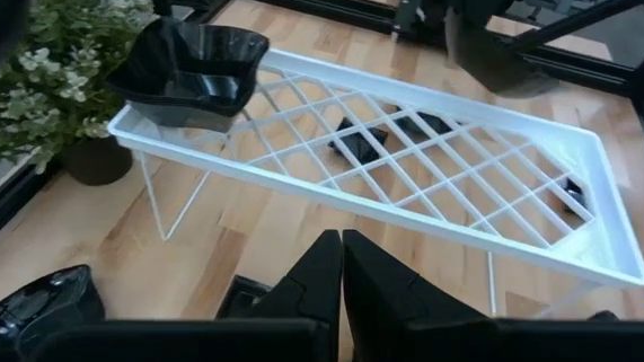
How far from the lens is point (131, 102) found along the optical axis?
0.734 feet

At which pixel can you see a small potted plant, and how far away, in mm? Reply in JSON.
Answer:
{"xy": [37, 80], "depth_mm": 245}

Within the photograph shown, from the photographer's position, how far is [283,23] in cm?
64.2

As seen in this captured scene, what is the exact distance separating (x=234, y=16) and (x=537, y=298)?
0.61m

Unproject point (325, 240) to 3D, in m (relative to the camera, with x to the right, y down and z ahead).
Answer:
(0.001, 0.016, 0.097)

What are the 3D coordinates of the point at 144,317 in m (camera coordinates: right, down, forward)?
(-0.154, 0.119, 0.308)

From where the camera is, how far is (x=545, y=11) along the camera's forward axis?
205.3 centimetres

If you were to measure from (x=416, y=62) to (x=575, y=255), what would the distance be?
17.83 inches

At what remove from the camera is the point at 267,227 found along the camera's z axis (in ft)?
1.25

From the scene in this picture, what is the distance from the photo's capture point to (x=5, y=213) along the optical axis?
34.1 centimetres

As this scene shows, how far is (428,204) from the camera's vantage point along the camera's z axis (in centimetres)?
24.7

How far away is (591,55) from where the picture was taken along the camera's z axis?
0.67m

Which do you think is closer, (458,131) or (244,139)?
(458,131)

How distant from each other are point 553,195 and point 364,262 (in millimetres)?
480

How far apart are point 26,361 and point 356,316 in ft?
1.00

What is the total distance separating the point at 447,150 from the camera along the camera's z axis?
0.28 m

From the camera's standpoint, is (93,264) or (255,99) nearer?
(93,264)
